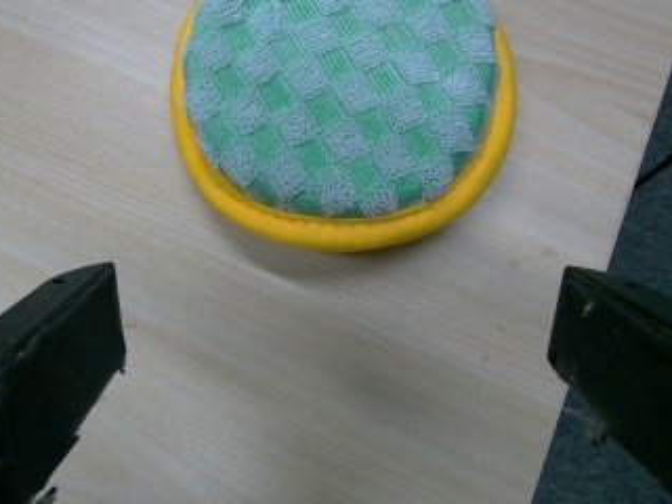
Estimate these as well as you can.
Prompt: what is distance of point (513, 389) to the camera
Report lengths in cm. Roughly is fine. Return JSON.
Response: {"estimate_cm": 15}

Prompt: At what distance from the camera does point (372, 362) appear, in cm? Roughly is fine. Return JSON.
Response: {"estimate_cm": 15}

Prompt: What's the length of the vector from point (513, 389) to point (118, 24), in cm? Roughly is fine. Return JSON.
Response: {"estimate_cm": 20}

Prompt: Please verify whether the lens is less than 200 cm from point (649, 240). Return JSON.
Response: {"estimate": true}

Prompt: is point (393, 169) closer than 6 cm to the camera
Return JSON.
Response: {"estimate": false}

